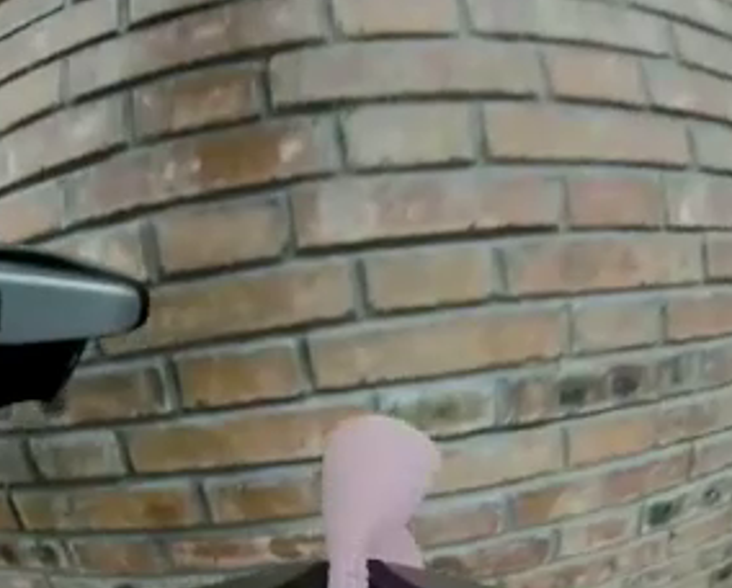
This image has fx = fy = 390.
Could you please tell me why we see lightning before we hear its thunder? Light travels much faster through air than sound does.
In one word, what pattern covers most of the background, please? Brick
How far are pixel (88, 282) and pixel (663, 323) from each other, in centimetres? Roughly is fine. 48 cm
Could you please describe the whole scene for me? The view is filled by a surface with a pattern of brown, tan and greyish bricks, which looks curved in the picture. A smooth pale pink object rises from the bottom edge near the middle. At the left edge there is a grey and black part with a rounded end.
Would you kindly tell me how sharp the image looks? Somewhat soft and slightly blurry
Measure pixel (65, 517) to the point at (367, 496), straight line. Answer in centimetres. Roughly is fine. 42 cm
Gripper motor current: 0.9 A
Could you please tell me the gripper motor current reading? 0.9 A
